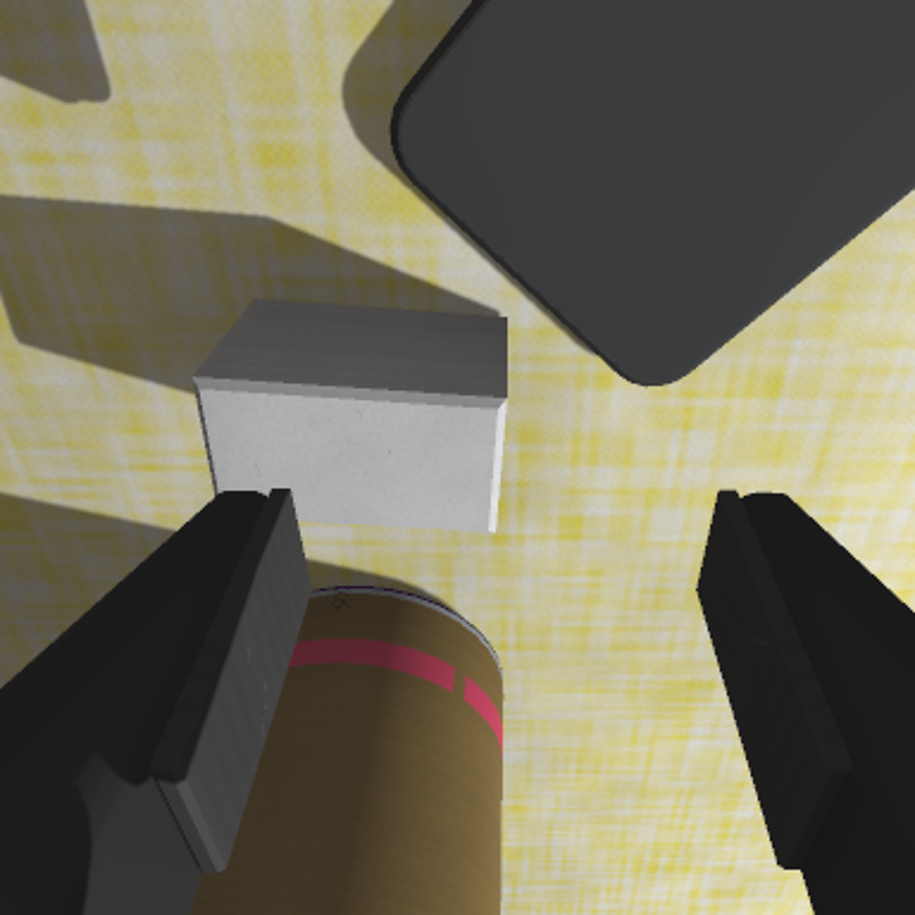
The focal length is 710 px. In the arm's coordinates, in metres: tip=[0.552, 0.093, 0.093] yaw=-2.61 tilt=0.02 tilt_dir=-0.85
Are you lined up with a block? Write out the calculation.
Block: pixel (360, 413)
Spot straight below the gripper: (508, 301)
Gap right in the picture ≈ -0.024 m
Gap up in the picture ≈ -0.005 m
Picture right, in the arm's axes = (cos(yaw), sin(yaw)) = (cos(-2.61), sin(-2.61)) = (-0.862, -0.507)
Picture up, in the arm's axes = (-sin(yaw), cos(yaw)) = (0.507, -0.862)
Move = gap right × picture right + gap up × picture up = -0.024 × (-0.862, -0.507) + (-0.005) × (0.507, -0.862) = (0.018, 0.016) m
Target = tip + move = (0.552, 0.093) + (0.018, 0.016) = (0.570, 0.109) m
Length of the move = √(0.018² + 0.016²) = 0.024 m
Lined up (within 0.02 m)? 0.024 ≥ 0.02, so no
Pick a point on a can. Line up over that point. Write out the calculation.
Can: pixel (375, 770)
Spot straight below the gripper: (508, 301)
Gap right in the picture ≈ -0.025 m
Gap up in the picture ≈ -0.076 m
Picture right, in the arm's axes = (cos(yaw), sin(yaw)) = (cos(-2.61), sin(-2.61)) = (-0.862, -0.507)
Picture up, in the arm's axes = (-sin(yaw), cos(yaw)) = (0.507, -0.862)
Move = gap right × picture right + gap up × picture up = -0.025 × (-0.862, -0.507) + (-0.076) × (0.507, -0.862) = (-0.017, 0.078) m
Target = tip + move = (0.552, 0.093) + (-0.017, 0.078) = (0.535, 0.171) m
Length of the move = √((-0.017)² + 0.078²) = 0.080 m
Lined up to begin with (within 0.02 m)? 0.080 ≥ 0.02, so no
